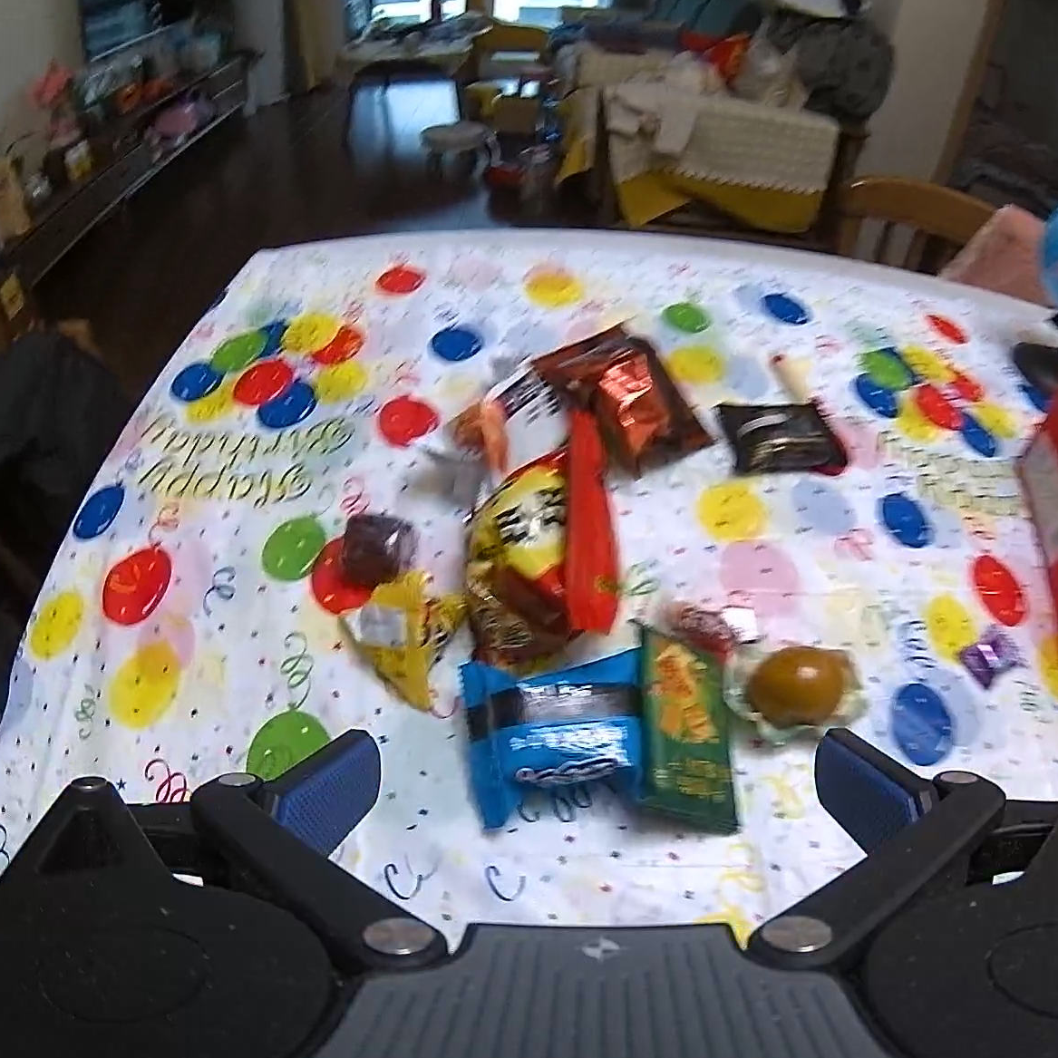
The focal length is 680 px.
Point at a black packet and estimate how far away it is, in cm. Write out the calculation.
Position in the image: (779, 437)
Edge pixels: (780, 404), (783, 473)
Span in the image = √((783 − 780)² + (473 − 404)²) = 69 px
True span ≈ 4.3 cm
Distance = focal length × true span / span in the image = 680 × 4.3 / 69 = 42.4 cm
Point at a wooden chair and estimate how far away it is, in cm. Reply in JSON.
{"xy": [915, 210], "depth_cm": 81.9}
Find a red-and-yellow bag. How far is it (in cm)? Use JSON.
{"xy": [534, 559], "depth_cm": 27.1}
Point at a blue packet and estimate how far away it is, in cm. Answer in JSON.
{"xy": [557, 741], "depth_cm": 25.3}
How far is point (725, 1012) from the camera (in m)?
0.05
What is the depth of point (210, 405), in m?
0.40
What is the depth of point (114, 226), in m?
2.11
